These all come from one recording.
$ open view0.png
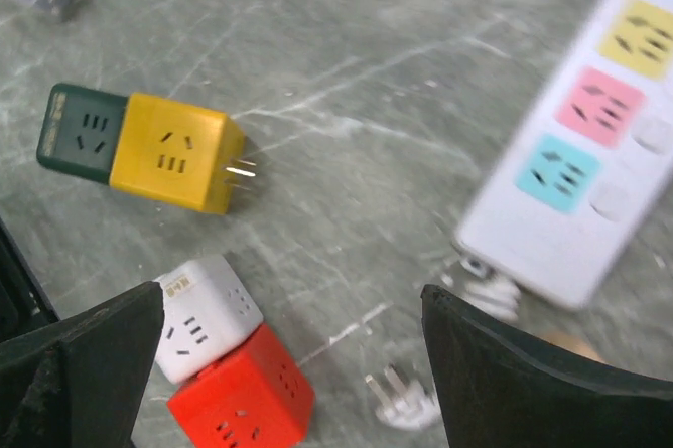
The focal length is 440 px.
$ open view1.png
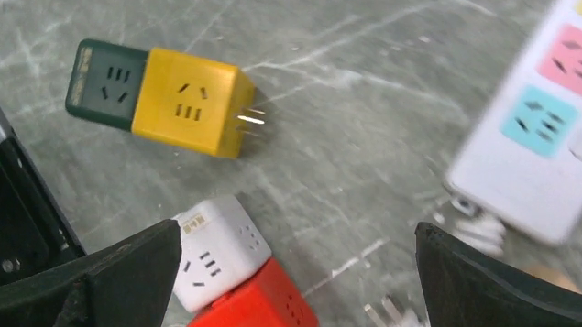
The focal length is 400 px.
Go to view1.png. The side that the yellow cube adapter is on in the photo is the left.
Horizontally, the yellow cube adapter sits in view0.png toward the left.
